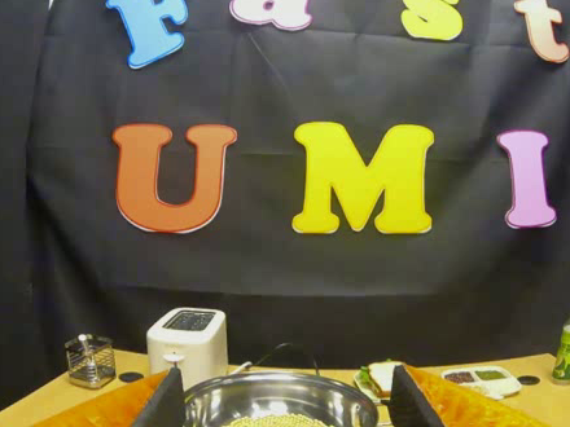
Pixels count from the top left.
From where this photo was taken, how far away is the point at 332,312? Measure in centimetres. 94.1
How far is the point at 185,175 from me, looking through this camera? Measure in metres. 0.964
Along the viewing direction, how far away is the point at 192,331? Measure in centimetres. 68.7
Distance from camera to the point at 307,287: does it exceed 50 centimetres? Yes
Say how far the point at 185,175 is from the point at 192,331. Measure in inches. 17.4
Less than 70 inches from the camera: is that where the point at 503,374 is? Yes
